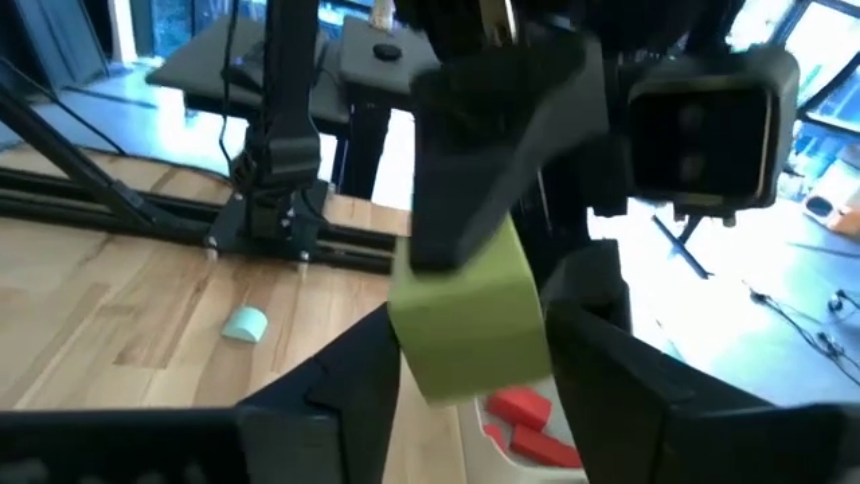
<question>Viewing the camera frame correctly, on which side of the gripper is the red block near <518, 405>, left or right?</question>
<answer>right</answer>
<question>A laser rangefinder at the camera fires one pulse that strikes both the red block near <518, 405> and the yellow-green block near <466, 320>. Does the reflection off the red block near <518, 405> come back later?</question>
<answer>yes</answer>
